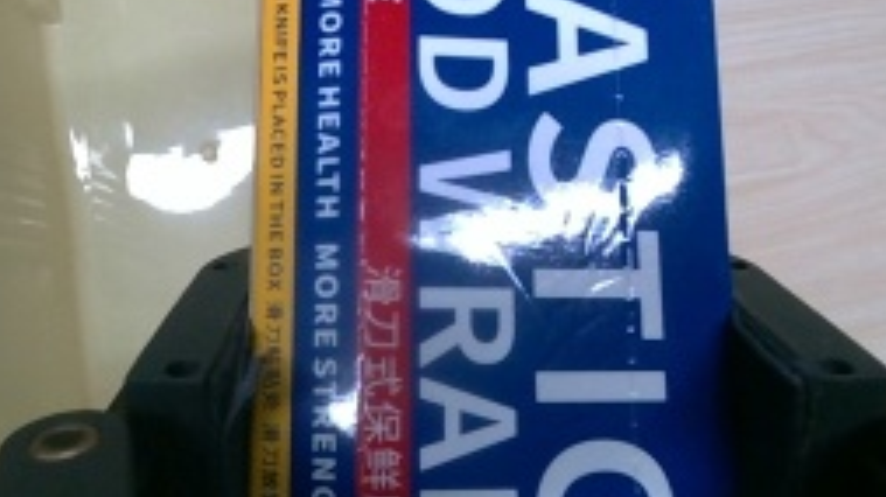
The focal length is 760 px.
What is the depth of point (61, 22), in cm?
36.2
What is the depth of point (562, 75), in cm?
9.1
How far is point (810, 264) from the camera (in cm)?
41.7
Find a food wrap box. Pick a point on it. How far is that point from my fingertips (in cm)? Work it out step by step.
Where the fingertips would meet: pixel (461, 302), depth ≈ 11.4 cm
Food wrap box: pixel (492, 488), depth ≈ 8.1 cm
Ahead = object depth - fingertip depth = 8.1 - 11.4 = -3.3 cm
Right of the fingertips ≈ 0.1 cm
Down from the fingertips ≈ 1.8 cm
Distance = √(ahead² + right² + down²) = √((-3.3)² + 0.1² + 1.8²) = 3.8 cm
